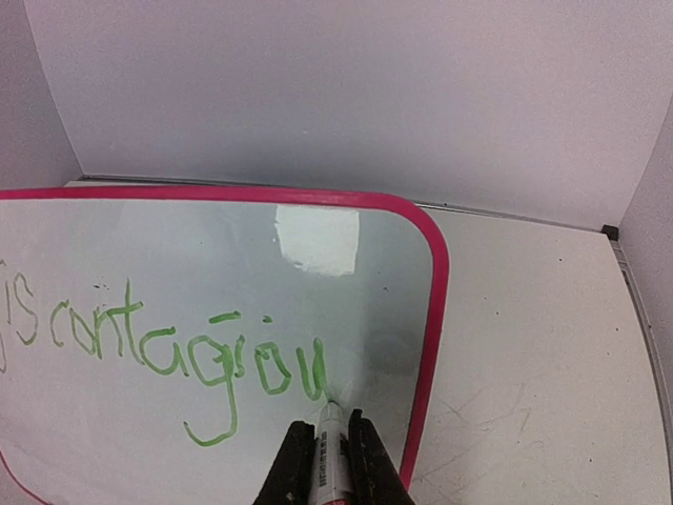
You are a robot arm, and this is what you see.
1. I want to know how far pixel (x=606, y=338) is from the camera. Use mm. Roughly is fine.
The z-distance from the camera to pixel (x=606, y=338) is 335 millimetres.
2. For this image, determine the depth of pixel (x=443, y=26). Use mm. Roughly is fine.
As far as I can tell, pixel (x=443, y=26) is 381 millimetres from the camera.
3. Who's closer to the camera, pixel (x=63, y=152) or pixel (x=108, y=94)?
When pixel (x=63, y=152) and pixel (x=108, y=94) are compared by distance to the camera, the closer is pixel (x=108, y=94).
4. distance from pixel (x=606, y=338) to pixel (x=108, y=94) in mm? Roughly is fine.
Straight-line distance, pixel (x=606, y=338) to pixel (x=108, y=94): 906 millimetres.
